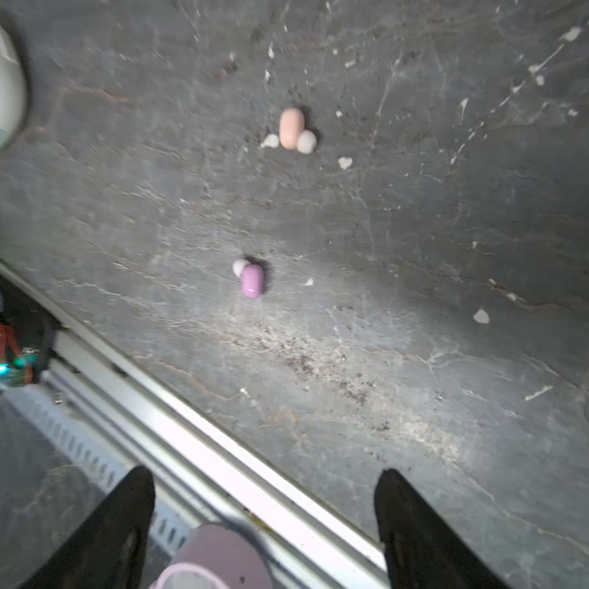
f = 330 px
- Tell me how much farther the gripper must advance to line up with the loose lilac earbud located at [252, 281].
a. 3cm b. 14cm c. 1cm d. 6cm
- b
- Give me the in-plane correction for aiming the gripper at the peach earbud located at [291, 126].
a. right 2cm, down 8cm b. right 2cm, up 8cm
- b
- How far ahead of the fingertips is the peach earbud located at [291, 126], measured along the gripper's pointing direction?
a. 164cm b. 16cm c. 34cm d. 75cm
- b
